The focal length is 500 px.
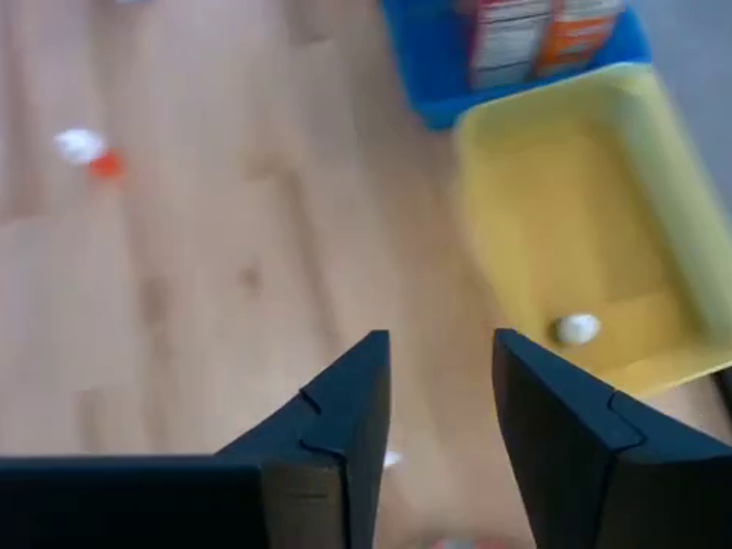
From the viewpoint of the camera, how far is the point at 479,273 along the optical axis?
0.334m

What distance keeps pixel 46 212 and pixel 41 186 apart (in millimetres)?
20

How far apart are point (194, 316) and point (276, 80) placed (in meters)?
0.181

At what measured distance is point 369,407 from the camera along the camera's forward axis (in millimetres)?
73

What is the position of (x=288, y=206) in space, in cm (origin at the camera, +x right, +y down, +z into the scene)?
(-5.3, -4.7, 35.2)

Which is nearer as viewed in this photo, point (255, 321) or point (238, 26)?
point (255, 321)

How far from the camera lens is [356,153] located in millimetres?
357

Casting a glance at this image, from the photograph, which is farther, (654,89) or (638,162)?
(638,162)

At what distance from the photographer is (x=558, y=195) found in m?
0.341

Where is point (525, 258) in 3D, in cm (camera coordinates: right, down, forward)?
(11.0, -1.1, 33.5)

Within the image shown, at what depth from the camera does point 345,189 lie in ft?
1.156

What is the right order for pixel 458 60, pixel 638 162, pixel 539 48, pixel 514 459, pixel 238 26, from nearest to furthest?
pixel 514 459 → pixel 539 48 → pixel 638 162 → pixel 458 60 → pixel 238 26

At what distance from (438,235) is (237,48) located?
20.8 cm

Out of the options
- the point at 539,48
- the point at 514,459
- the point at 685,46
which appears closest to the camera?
the point at 514,459

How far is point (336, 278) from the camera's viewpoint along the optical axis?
1.117 feet

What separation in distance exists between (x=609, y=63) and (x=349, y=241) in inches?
8.23

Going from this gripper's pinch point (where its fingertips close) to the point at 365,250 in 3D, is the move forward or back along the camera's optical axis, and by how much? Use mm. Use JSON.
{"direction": "forward", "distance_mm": 235}

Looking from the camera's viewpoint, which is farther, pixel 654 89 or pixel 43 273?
pixel 43 273

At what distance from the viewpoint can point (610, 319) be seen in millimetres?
322

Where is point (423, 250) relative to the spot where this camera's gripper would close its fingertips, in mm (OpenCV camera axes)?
(20, -34, 232)

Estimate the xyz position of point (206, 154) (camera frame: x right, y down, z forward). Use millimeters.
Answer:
(-113, -86, 364)

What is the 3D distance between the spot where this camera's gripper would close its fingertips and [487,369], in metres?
0.227

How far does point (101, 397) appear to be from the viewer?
33.4 centimetres

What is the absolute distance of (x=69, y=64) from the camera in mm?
384

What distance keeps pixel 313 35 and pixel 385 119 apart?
88 mm

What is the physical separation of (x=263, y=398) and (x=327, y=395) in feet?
0.879

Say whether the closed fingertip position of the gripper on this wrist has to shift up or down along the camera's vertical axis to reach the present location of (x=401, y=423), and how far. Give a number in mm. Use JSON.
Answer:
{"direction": "down", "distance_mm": 77}
